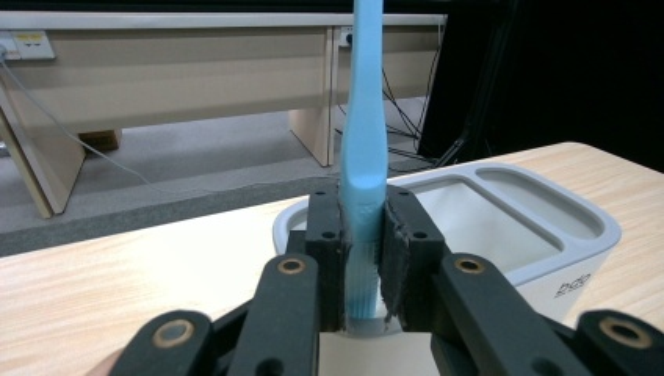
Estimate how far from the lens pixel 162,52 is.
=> 119.5 cm.
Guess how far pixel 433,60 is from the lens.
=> 164.7 cm.
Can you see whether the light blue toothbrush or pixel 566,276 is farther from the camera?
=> Pixel 566,276.
